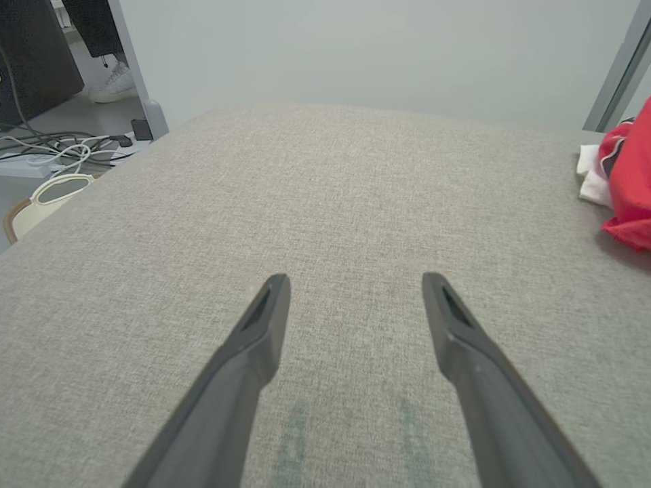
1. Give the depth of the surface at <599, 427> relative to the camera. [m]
approx. 0.126m
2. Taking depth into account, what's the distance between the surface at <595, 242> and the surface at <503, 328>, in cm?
approx. 10.5cm
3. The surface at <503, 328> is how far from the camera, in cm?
approx. 16.1cm
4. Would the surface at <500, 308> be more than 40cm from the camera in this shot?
no
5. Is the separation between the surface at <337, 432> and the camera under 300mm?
yes
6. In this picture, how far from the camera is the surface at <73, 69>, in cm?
approx. 150.5cm
